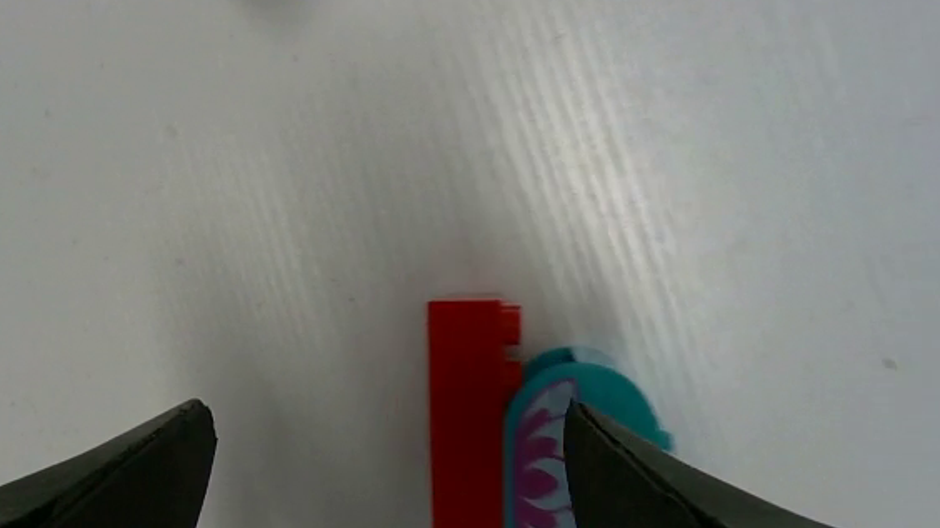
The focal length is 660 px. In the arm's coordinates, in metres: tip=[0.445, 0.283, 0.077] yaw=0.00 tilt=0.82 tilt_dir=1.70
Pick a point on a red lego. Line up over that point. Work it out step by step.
Red lego: pixel (475, 380)
Where the gripper would land: (418, 384)
Error right in the picture: about 0.019 m
Error up in the picture: about 0.006 m
Picture right, in the arm's axes = (cos(yaw), sin(yaw)) = (cos(0.00), sin(0.00)) = (1.000, 0.000)
Picture up, in the arm's axes = (-sin(yaw), cos(yaw)) = (0.000, 1.000)
Move = error right * picture right + error up * picture up = 0.019 * (1.000, 0.000) + 0.006 * (0.000, 1.000) = (0.019, 0.006) m
Goal = tip + move = (0.445, 0.283) + (0.019, 0.006) = (0.464, 0.289) m
Distance to move = sqrt(0.019^2 + 0.006^2) = 0.01992 m
Lined up before the move (within 0.02 m)? 0.01992 < 0.02, so yes
